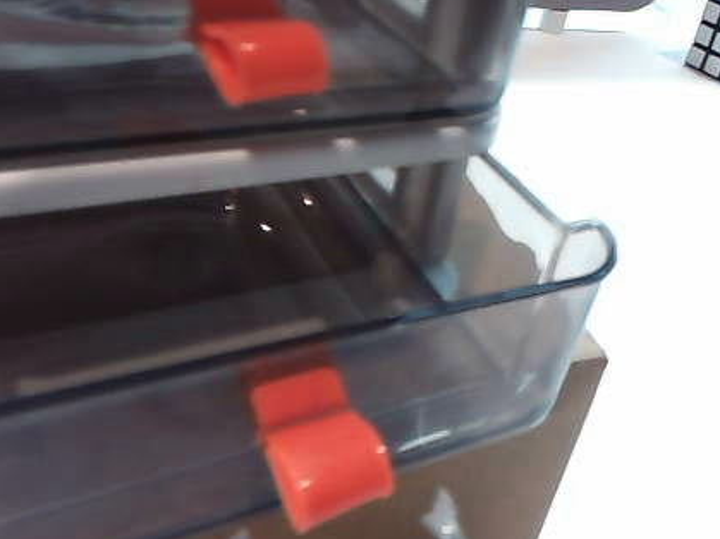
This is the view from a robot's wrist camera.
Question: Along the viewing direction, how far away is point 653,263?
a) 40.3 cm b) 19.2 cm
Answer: a

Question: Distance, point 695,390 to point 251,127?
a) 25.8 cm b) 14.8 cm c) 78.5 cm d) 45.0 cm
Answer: a

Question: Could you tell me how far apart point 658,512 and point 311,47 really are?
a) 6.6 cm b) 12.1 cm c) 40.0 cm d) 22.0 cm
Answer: d

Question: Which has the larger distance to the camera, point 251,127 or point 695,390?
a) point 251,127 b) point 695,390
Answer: b

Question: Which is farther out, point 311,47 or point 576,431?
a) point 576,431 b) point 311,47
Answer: a

